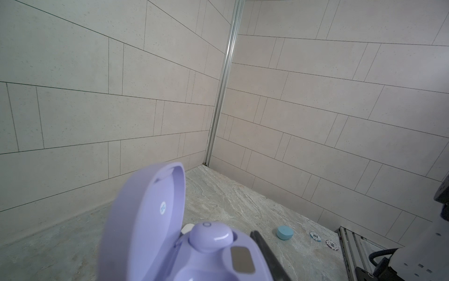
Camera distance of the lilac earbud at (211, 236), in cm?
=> 7.7 centimetres
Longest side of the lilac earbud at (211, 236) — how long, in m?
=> 0.022 metres
